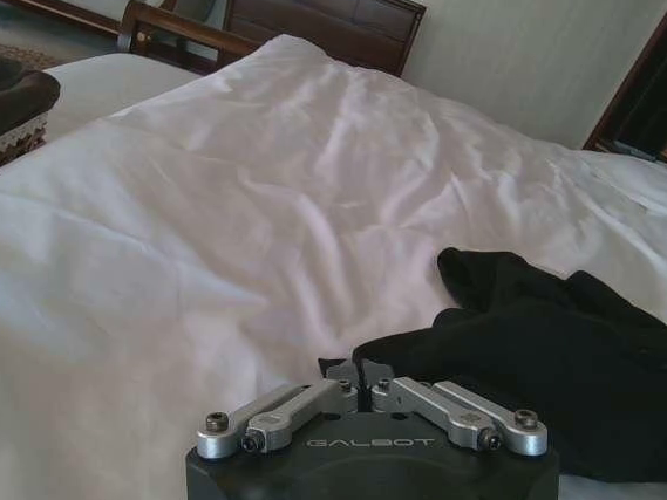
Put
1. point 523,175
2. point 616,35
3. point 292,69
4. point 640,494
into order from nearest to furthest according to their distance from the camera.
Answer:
point 640,494 → point 523,175 → point 292,69 → point 616,35

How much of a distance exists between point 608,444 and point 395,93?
1.152 m

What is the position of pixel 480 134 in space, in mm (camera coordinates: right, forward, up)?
(384, 1219, 303)

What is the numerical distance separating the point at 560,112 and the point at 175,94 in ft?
11.314

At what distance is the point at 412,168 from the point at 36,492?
0.655 metres

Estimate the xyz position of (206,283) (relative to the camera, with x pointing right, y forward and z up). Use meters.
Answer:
(-0.089, 0.325, -0.024)

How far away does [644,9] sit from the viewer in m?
3.089

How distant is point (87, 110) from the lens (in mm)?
968

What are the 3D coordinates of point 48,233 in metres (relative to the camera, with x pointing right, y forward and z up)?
(-0.185, 0.297, 0.011)

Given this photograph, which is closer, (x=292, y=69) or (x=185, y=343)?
(x=185, y=343)

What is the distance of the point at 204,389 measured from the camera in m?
0.258

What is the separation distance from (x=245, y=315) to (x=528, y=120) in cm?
362.4

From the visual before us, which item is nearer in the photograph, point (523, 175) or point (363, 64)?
point (523, 175)

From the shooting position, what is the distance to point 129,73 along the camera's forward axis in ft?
4.239

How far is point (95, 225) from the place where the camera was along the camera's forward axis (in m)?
0.320

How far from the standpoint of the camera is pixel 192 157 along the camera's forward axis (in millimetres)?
464

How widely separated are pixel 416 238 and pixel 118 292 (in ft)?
1.038

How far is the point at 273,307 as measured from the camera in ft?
1.105

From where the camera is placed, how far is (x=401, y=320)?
0.385 metres

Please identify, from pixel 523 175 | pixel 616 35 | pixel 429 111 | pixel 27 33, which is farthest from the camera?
pixel 616 35

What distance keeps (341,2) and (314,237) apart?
8.970ft

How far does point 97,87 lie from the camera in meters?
1.116
